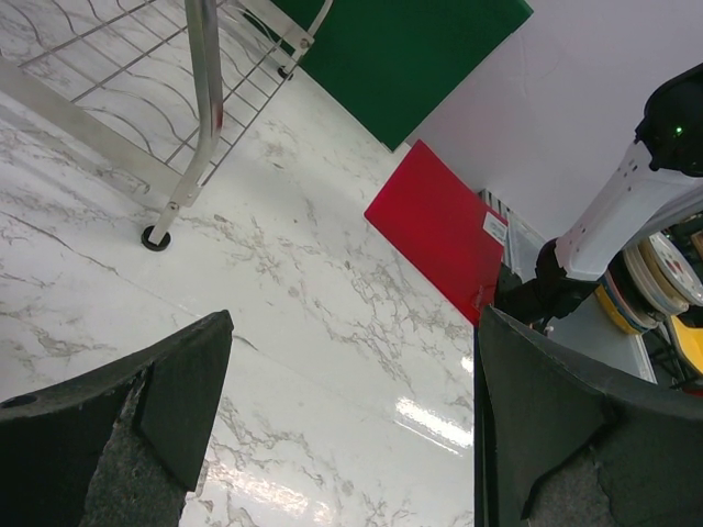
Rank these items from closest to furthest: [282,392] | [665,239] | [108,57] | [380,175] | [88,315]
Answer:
1. [88,315]
2. [282,392]
3. [108,57]
4. [380,175]
5. [665,239]

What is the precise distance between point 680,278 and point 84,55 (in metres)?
1.136

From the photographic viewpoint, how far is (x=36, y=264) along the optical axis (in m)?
0.316

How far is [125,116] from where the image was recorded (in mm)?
429

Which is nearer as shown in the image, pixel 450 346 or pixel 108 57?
pixel 108 57

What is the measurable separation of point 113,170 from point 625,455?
437 mm

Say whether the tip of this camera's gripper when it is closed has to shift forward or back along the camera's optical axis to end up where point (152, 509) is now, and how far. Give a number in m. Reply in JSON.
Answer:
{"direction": "back", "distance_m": 0.058}

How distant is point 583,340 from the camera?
0.854 metres

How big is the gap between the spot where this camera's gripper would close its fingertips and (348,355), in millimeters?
322

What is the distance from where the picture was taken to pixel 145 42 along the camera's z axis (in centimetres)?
49.6

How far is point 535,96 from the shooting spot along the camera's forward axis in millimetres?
767

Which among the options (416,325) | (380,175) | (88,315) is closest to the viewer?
(88,315)

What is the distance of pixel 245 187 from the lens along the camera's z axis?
0.486 m

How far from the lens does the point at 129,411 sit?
83 millimetres

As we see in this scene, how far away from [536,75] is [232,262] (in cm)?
62.8

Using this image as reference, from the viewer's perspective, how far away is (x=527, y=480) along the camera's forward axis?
0.346 feet

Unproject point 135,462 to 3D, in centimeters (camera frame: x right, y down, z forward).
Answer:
(-4.4, 4.0, 8.5)

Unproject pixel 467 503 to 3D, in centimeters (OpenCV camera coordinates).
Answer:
(11.9, 26.0, 46.6)

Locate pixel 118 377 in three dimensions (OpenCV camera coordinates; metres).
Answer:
(-0.049, 0.023, 0.088)

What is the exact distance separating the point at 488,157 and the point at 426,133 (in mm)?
135

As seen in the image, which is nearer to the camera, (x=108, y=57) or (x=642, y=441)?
(x=642, y=441)

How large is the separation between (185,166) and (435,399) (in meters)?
0.384

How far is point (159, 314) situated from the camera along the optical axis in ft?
1.167

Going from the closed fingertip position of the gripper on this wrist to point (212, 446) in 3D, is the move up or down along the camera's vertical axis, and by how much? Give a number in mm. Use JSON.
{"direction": "down", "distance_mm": 122}

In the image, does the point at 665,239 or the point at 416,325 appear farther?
the point at 665,239

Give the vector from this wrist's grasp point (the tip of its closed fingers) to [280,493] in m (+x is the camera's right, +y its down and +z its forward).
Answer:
(-0.061, 0.167, 0.197)

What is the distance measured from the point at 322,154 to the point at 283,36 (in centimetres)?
18.2
